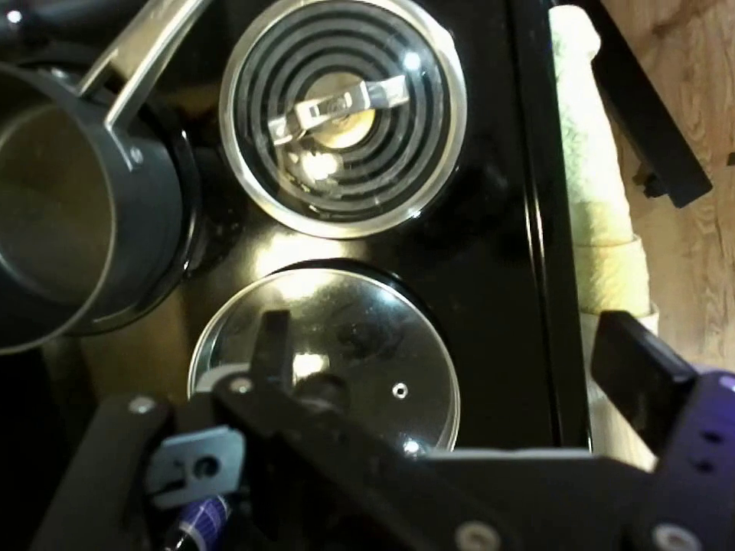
the point at (130, 322) depth estimate: 45.4 centimetres
measured distance the point at (681, 246) to the point at (227, 26): 118.4 centimetres
farther from lens, the point at (36, 324) or the point at (681, 246): the point at (681, 246)
true distance the point at (394, 92) to the point at (36, 324): 30.6 centimetres
the point at (227, 26) distance from viewpoint: 41.1 centimetres
depth of the point at (76, 134): 42.6 centimetres
